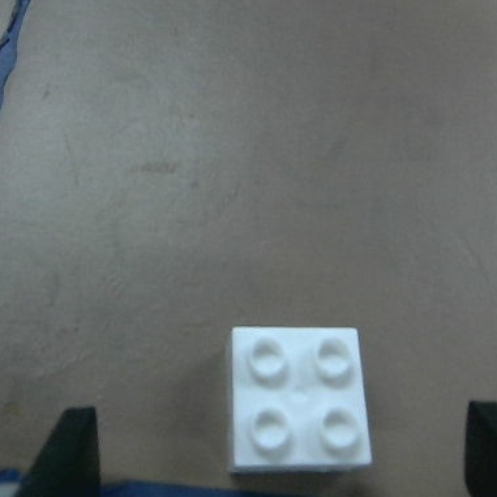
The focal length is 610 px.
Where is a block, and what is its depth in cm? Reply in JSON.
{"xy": [299, 410], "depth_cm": 14.1}
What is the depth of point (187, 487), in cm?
15.1
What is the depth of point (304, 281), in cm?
17.8
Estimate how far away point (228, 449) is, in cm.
15.2
